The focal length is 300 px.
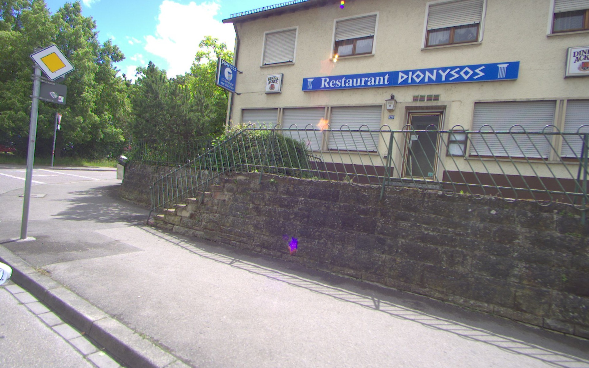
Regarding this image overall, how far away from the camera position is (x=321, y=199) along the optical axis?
5.18m

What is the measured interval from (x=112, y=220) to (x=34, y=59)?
3.58 meters

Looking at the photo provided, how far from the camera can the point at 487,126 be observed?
4.21 meters

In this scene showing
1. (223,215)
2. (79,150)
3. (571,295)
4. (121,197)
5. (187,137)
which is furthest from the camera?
(79,150)

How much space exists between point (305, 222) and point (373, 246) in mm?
1215

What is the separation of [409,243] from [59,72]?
6084mm

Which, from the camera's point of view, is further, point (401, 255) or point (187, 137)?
point (187, 137)

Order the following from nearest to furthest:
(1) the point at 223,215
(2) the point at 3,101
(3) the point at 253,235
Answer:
(3) the point at 253,235, (1) the point at 223,215, (2) the point at 3,101

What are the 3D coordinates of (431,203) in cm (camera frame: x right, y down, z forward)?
(197, 16, 438)

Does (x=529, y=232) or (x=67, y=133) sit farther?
(x=67, y=133)

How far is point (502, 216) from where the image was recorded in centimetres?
392

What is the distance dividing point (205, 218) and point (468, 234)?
4786 mm

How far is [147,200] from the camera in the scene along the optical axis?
31.5 ft

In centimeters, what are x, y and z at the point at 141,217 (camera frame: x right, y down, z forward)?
(-404, 63, 796)

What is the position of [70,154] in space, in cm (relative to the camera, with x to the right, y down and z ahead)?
(-2034, -333, 2735)

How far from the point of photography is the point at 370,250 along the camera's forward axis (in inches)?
181

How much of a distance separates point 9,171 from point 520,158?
956 inches

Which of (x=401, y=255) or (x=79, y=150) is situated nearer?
(x=401, y=255)

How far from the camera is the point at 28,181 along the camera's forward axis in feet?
43.4

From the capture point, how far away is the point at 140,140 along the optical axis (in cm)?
1092

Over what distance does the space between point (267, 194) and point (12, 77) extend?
29514 mm

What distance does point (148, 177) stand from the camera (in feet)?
32.4

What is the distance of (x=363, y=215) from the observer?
482 cm
